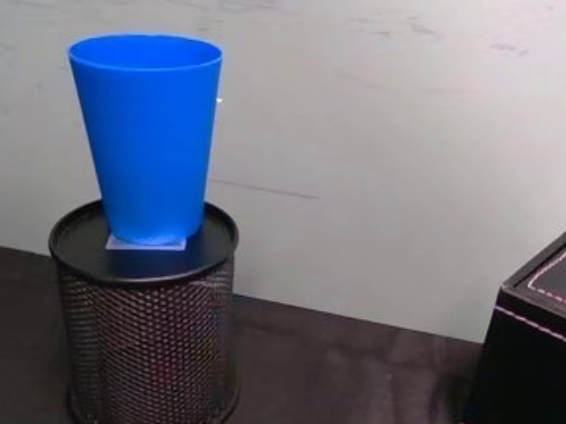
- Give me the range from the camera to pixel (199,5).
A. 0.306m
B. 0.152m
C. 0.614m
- C
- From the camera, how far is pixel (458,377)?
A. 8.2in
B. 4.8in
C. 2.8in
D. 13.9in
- D
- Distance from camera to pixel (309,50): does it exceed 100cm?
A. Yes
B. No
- B
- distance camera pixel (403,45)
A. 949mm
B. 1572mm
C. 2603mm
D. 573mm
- D
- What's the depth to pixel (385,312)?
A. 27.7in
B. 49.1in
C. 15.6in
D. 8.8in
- A
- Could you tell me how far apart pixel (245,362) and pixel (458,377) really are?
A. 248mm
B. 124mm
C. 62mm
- B
